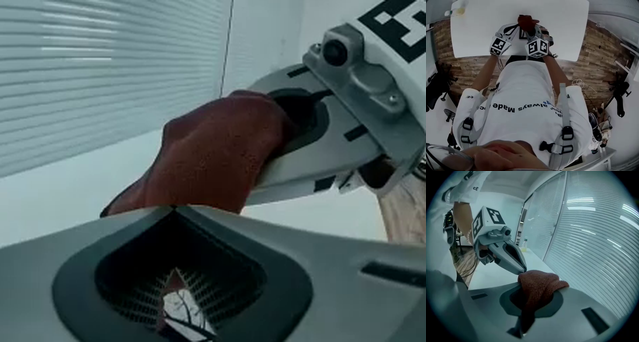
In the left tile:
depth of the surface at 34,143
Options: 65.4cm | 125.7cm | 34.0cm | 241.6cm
34.0cm
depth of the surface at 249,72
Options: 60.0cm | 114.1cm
114.1cm
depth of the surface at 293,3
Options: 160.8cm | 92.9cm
160.8cm
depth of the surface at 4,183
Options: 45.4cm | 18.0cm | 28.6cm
28.6cm
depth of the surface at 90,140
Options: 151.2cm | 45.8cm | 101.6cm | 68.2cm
45.8cm
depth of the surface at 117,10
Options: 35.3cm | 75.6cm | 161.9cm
35.3cm
